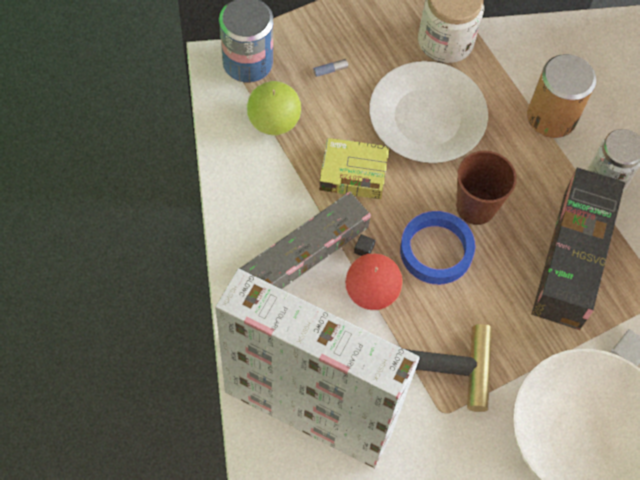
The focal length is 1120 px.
A straight line from the battery at [330, 67] to pixel [126, 94] would be 118 cm long.
The z-distance from the camera to the box at [578, 249] is 146 cm.
Going straight from the box at [578, 249] to pixel [415, 112] covers 32 cm.
Relative to the camera, pixel [281, 304] sits at a depth of 117 cm.
Relative to the camera, the battery at [330, 67] sits at a depth of 163 cm.
Pixel [380, 126] has a depth from the camera of 159 cm.
